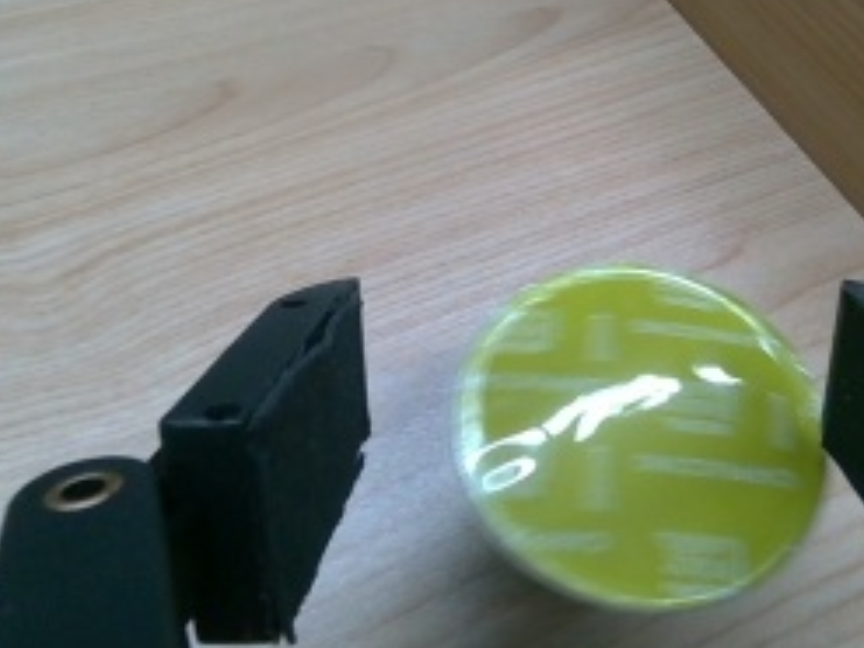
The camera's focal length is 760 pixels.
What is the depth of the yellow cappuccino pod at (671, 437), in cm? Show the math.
Actual span ≈ 4.6 cm
Edge pixels: (459, 437), (820, 437)
Span in the image = 820 - 459 = 361 px
Distance = focal length * actual span / span in the image = 760 * 4.6 / 361 = 9.7 cm
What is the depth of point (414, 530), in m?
0.133
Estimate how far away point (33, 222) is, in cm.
16.2
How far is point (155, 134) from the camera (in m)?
0.179
